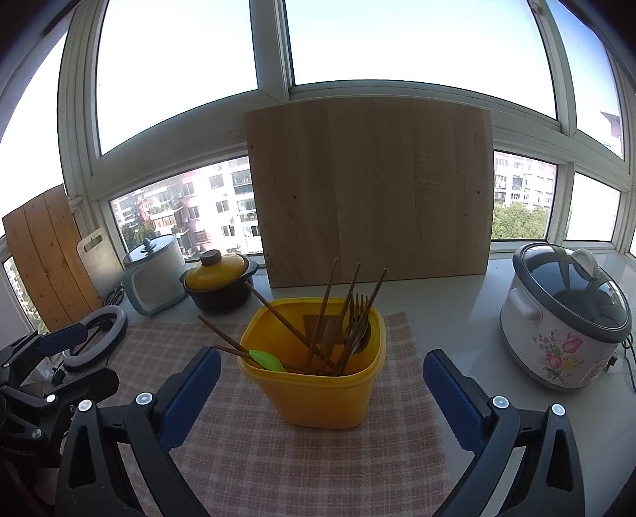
Compare the spot at pixel 314,160 with the spot at pixel 273,257: which one is closer to the camera? Reply in plain English.
Answer: The closer one is the spot at pixel 314,160.
Tell me how far into the scene the spot at pixel 254,250 sits, measured from the camera. I need it in cm. Reply in plain English.
Answer: That's 70.0 cm.
Where along the depth axis is the spot at pixel 372,163, counting from the camera (cm)? Reply in plain English.
Answer: It's 45.1 cm away.
Give me the depth of the spot at pixel 334,112. I need it in cm. Reply in plain English.
Answer: The spot at pixel 334,112 sits about 41.0 cm away.
Between the spot at pixel 376,236 and the spot at pixel 410,414, which is at greater depth? Reply in plain English.
Answer: The spot at pixel 376,236 is more distant.
What is the distance between the spot at pixel 376,236 and the spot at pixel 410,414, measured point to point (cm)? Reply in plain English.
Answer: About 36.2 cm.
